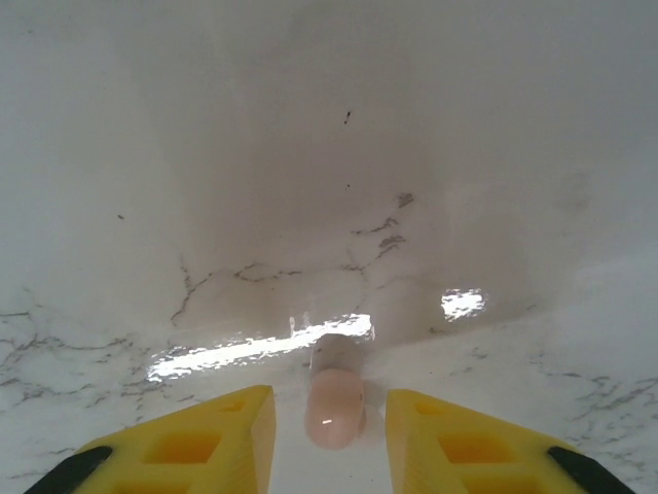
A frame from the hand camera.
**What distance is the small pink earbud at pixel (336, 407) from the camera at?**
About 9.9 centimetres.

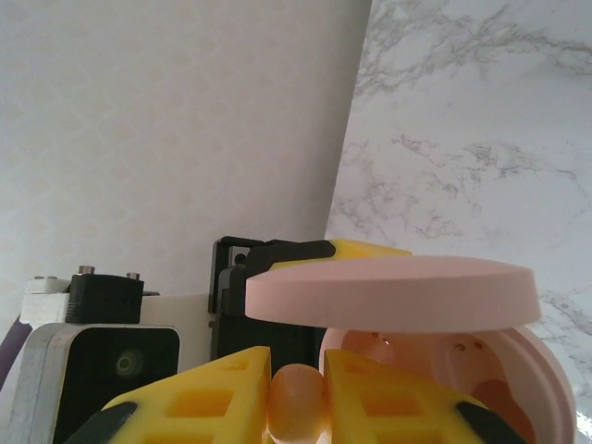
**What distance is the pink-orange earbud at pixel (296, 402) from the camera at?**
About 8.2 centimetres.

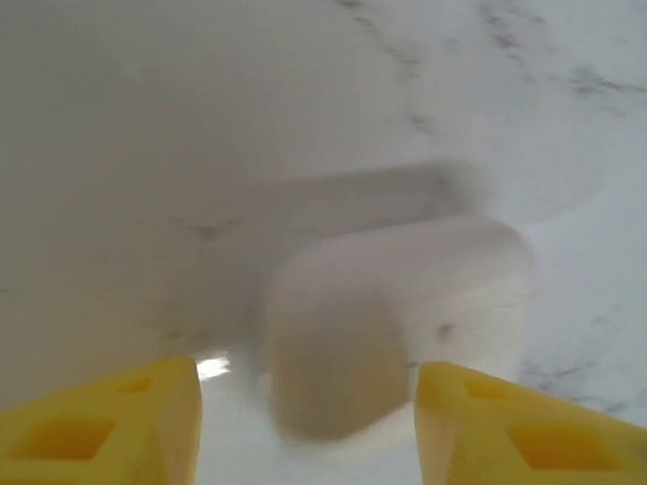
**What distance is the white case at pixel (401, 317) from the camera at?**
About 9.8 centimetres.

